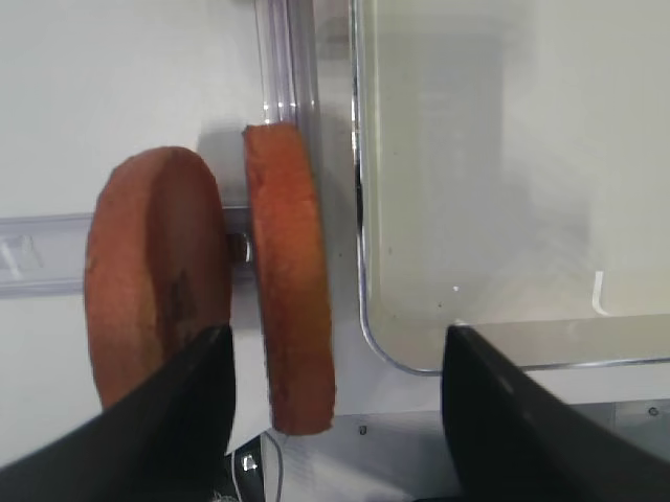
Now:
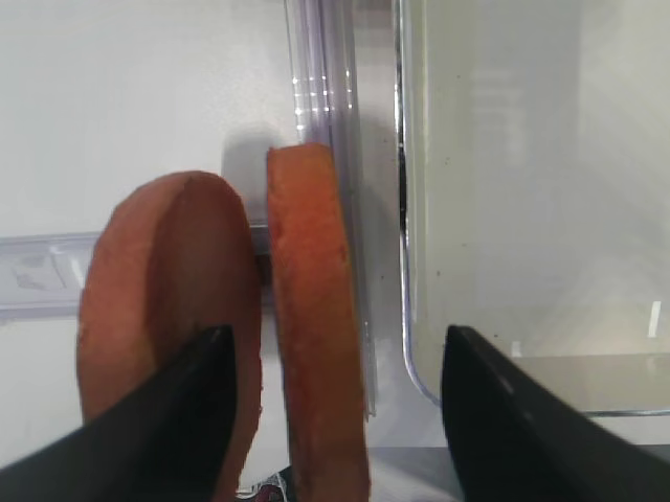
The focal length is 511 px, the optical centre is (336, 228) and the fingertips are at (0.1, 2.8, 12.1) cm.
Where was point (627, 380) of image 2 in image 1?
[552, 340]
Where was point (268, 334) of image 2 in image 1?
[238, 306]
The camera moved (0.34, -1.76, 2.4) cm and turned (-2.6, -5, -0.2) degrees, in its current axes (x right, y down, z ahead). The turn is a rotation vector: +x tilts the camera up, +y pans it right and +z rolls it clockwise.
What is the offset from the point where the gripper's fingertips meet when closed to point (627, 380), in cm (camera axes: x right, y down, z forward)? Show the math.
In image 1: (552, 340)
Lens distortion: small
Corrected for the turn = (552, 340) rotated by (2.6, 5, 0.2) degrees = (604, 321)
Parallax in y = 321 - 380 = -59 px
Pixels from centre = 321 - 228 = 93 px
Depth = (focal length * move down - pixels from centre * move ahead) / parallax = (511 * (-1.76) - 93 * 2.4) / (-59) = (-899.36 - 223.2) / (-59) = -1122.56 / (-59) = 19.0 cm
Right of the camera = (x - centre x) * depth / focal length = (627 - 336) * 19.0 / 511 = 10.8 cm
Down from the camera = (y - centre y) * depth / focal length = (380 - 228) * 19.0 / 511 = 5.7 cm
From the fingertips = (right, down, depth) - fingertips = (10.8, 5.7, 19.0) - (0.1, 2.8, 12.1) = (10.7, 2.9, 6.9) cm
Between the fingers? no
